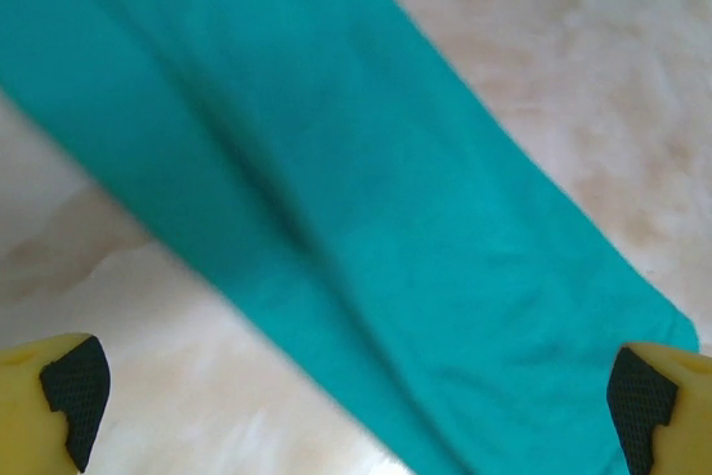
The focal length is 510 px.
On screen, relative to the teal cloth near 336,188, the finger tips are lower.
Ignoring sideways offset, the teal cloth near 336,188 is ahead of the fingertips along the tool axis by 4.7 inches.
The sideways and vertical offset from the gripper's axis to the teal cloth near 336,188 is 0.3 inches to the left and 1.0 inches down.
